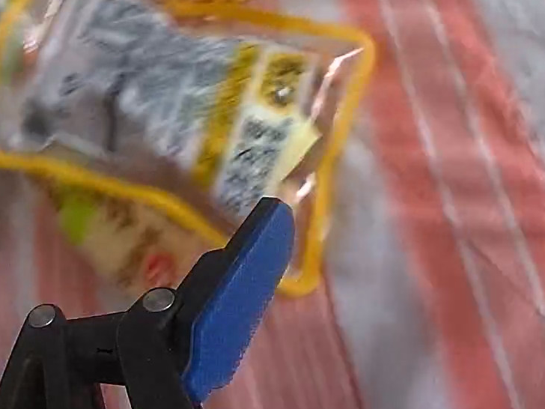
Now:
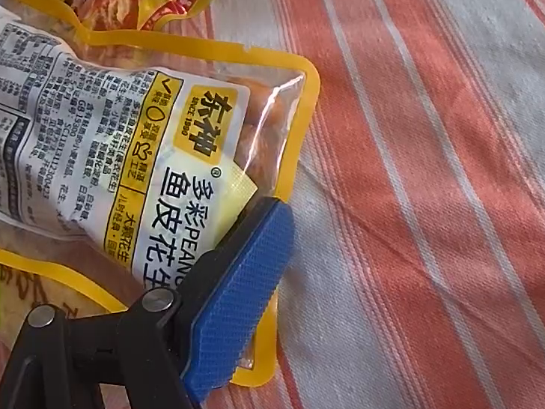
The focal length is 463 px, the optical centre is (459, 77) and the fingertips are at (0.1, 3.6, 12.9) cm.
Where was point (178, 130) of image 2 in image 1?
[259, 87]
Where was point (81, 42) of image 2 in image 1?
[170, 12]
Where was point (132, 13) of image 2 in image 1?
out of view
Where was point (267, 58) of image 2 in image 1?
[332, 31]
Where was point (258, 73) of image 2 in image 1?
[323, 43]
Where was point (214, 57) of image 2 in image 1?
[285, 29]
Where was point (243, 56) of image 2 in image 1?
[310, 29]
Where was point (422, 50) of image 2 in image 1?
[455, 30]
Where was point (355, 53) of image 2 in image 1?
[400, 30]
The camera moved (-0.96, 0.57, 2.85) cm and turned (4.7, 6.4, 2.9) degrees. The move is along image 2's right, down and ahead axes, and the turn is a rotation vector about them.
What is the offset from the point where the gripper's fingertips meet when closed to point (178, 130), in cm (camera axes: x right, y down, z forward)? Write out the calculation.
In image 1: (259, 87)
Lens distortion: too large to triangulate
Depth ≈ 10.3 cm
Right of the camera ≈ -7.3 cm
Down from the camera ≈ 1.4 cm
From the fingertips = (right, down, depth) - fingertips = (-7.3, 1.4, 10.3) - (0.1, 3.6, 12.9) = (-7.4, -2.2, -2.6) cm
Would closing now pinch that exact spot? no
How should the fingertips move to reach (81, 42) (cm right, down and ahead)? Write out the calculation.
In image 1: (170, 12)
Lens distortion: large, but it has little effect on this depth
Corrected for the turn = (170, 12) rotated by (-4.7, -6.4, -2.9) degrees = (93, 64)
Parallax in y = 64 - 42 = 22 px
Pixels from centre = 64 - 77 = -13 px
Depth = (focal length × move down - pixels from centre × move ahead) / parallax = (463 × 0.57 - (-13) × 2.85) / 22 = (263.91 - (-37.05)) / 22 = 300.96 / 22 = 13.7 cm
Right of the camera ≈ -14.9 cm
Down from the camera ≈ -1.4 cm
From the fingertips = (right, down, depth) - fingertips = (-14.9, -1.4, 13.7) - (0.1, 3.6, 12.9) = (-15.0, -5.0, 0.8) cm
Would closing now pinch that exact spot? no
